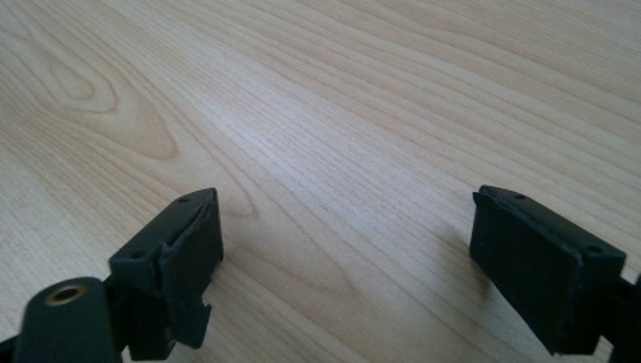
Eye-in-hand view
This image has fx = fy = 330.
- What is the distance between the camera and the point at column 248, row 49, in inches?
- Roughly 6 in from the viewpoint.
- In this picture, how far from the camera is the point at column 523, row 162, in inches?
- Looks like 5 in.
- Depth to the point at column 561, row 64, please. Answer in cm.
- Looks like 15 cm.
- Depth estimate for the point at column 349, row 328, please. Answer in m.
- About 0.10 m.
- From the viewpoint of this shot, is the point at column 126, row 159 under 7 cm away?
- No.
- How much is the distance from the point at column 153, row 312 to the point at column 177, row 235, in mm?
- They're about 15 mm apart.
